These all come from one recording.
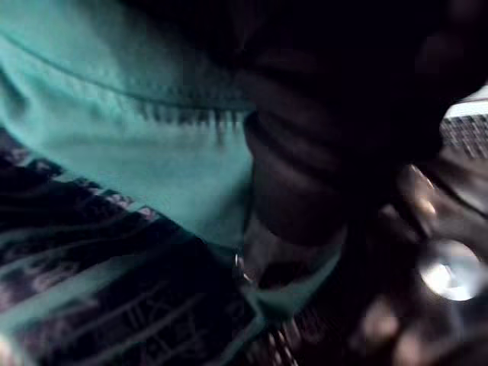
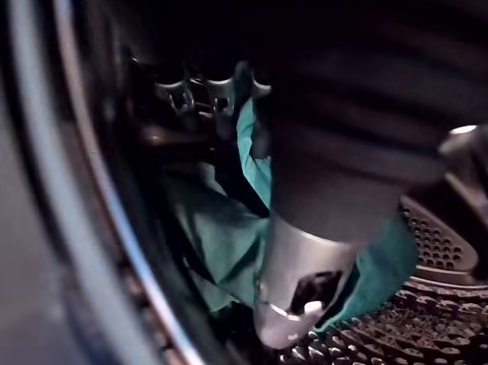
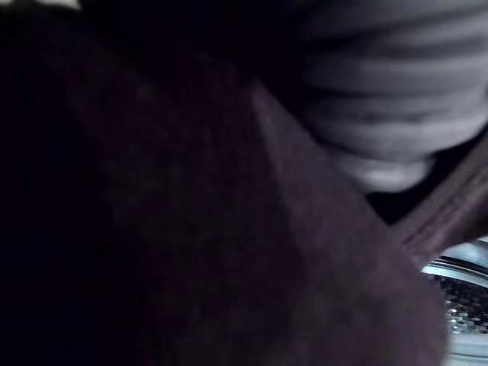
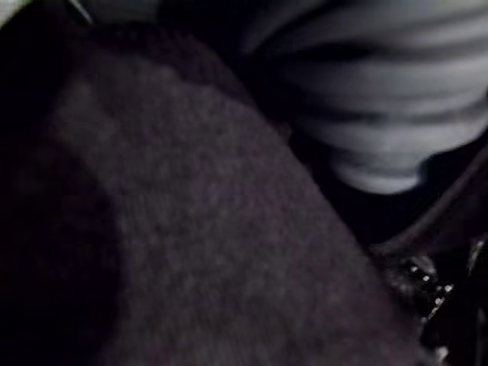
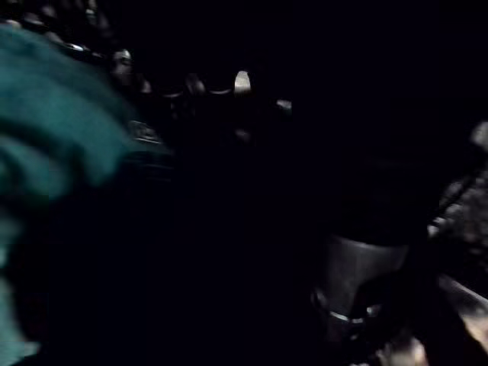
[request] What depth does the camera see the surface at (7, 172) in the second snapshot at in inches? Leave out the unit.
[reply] 3
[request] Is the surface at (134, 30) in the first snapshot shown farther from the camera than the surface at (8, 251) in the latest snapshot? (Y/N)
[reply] N
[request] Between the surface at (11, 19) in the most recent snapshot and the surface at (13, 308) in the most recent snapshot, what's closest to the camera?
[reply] surface at (13, 308) in the most recent snapshot
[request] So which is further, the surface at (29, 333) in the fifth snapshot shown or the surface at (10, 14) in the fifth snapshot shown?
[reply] surface at (10, 14) in the fifth snapshot shown
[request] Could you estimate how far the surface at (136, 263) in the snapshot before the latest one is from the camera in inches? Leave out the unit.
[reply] 3
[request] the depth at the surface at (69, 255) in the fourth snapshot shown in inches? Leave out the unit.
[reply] 3
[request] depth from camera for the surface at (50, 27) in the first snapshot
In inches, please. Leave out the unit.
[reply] 3
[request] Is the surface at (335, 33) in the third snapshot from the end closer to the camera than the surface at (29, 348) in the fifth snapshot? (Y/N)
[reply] Y
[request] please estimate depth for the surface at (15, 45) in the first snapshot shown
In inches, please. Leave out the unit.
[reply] 3
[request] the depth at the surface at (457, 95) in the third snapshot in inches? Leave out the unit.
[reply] 3
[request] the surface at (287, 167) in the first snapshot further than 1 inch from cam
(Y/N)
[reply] Y
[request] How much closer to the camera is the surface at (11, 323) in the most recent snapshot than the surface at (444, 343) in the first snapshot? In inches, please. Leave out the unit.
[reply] 4
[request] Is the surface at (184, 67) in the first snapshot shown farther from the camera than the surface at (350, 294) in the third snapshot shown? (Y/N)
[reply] Y
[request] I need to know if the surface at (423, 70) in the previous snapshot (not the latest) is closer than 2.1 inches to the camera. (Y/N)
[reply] N
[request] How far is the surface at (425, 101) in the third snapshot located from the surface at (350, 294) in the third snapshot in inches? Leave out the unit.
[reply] 2
